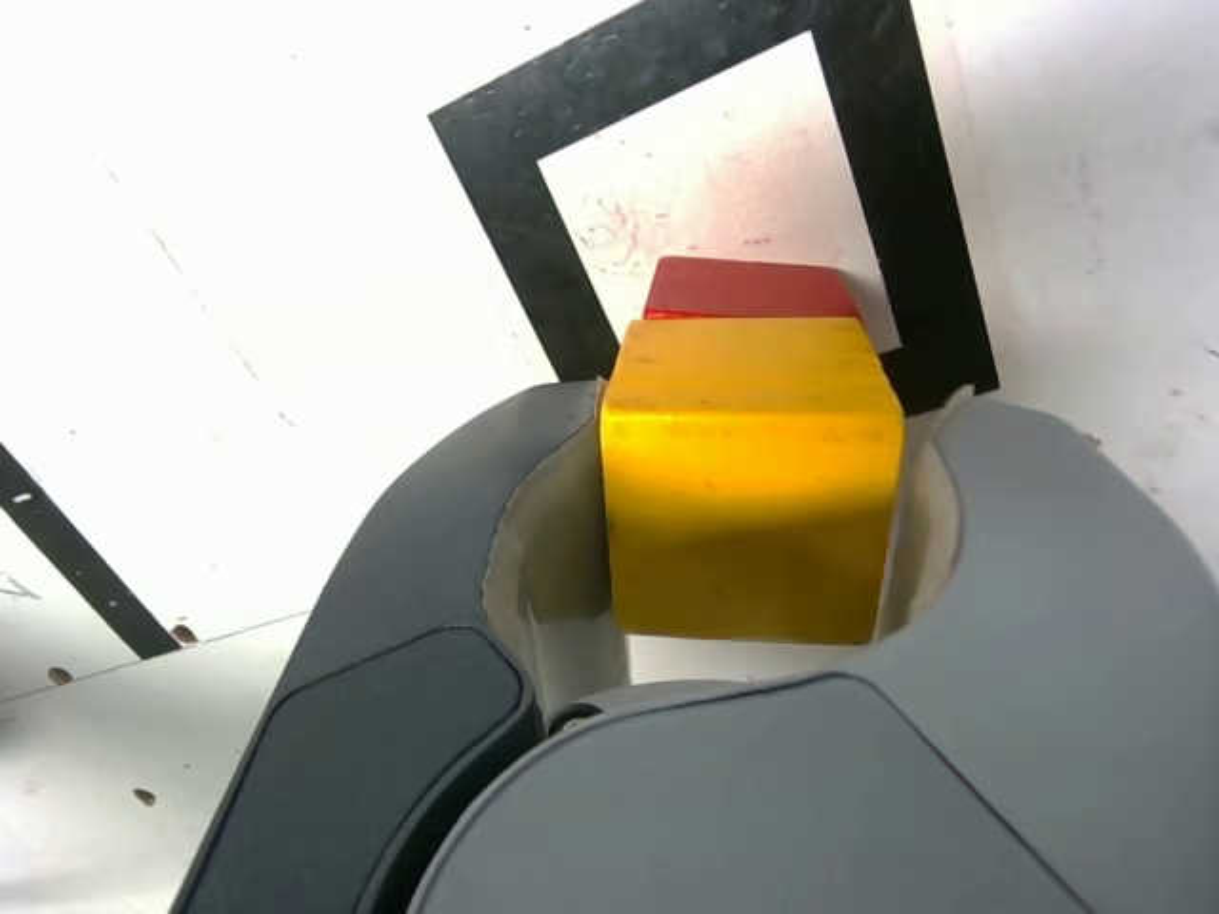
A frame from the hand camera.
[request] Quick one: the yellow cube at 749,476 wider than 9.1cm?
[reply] no
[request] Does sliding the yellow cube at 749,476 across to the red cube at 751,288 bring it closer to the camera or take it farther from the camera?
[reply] farther
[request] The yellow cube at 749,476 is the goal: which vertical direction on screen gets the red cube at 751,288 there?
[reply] down
